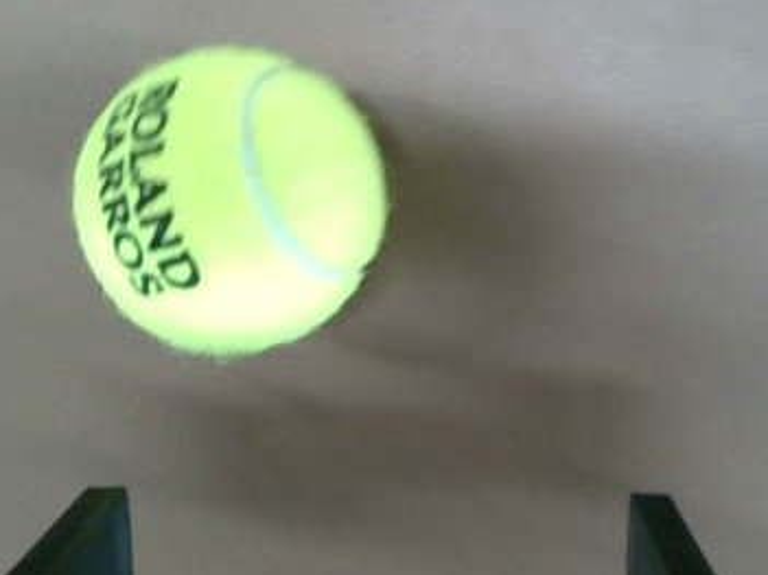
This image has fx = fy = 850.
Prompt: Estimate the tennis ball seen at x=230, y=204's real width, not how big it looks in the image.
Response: About 6.3 cm

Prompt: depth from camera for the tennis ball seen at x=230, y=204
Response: About 15.9 cm

